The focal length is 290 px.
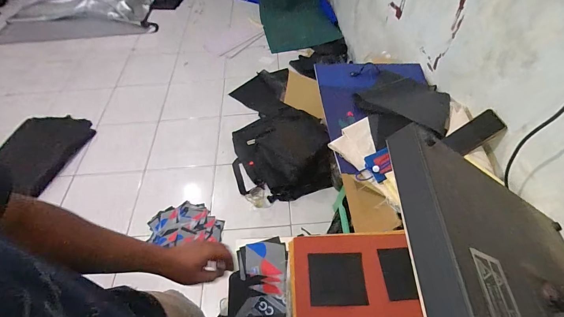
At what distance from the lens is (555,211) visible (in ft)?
2.140

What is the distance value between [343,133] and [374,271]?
478 millimetres

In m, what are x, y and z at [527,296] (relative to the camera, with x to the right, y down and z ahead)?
(0.241, 0.135, 0.288)

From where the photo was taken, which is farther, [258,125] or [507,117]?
[258,125]

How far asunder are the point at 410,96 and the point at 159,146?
5.285ft

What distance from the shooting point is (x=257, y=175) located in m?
1.534

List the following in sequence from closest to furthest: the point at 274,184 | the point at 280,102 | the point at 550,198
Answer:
the point at 550,198 → the point at 274,184 → the point at 280,102

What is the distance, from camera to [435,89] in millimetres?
1074

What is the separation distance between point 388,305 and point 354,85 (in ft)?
2.687

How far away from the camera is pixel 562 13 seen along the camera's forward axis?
607 mm

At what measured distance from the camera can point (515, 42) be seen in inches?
28.70

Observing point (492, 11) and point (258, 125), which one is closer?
point (492, 11)

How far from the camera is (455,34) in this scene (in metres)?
0.935

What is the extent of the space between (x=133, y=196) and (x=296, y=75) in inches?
50.53

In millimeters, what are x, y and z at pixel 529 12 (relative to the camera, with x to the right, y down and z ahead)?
(569, -335, 673)

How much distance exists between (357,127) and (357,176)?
0.662 feet

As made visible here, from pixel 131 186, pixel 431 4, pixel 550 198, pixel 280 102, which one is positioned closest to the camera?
pixel 550 198

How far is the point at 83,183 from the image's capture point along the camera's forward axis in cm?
161.0

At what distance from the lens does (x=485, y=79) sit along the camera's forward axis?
848mm

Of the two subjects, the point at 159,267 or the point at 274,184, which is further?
the point at 274,184

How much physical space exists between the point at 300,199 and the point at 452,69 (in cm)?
86.0

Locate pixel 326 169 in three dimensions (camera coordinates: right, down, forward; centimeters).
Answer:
(23.4, 5.7, 154.7)

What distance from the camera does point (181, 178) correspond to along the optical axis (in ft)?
5.497
